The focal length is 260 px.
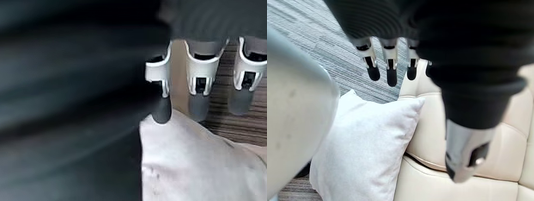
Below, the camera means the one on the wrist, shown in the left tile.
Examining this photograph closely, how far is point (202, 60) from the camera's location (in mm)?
137

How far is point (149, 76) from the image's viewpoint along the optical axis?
134mm

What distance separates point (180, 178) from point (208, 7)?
25.6cm

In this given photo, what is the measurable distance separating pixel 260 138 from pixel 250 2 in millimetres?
556

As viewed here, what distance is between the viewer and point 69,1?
0.163 ft

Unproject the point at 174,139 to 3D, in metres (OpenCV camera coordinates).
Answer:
(0.048, 0.046, 0.301)

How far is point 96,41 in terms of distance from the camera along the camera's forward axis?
5.2 centimetres

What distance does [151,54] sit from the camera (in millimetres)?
63

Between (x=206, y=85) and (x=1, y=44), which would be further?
(x=206, y=85)

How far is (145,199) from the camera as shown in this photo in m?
0.290

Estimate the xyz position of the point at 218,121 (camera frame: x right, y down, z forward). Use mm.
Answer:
(208, 49, 614)

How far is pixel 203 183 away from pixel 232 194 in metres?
0.047

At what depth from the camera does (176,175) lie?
0.293 metres

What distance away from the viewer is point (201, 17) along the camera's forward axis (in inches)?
2.72

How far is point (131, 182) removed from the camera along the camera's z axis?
0.209 ft

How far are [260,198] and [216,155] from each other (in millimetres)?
100

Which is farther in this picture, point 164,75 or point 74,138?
point 164,75

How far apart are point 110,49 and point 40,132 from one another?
21 millimetres

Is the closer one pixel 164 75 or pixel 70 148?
pixel 70 148

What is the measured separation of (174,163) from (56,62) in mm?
266

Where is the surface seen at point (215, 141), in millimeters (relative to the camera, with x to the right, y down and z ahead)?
(105, 51, 319)
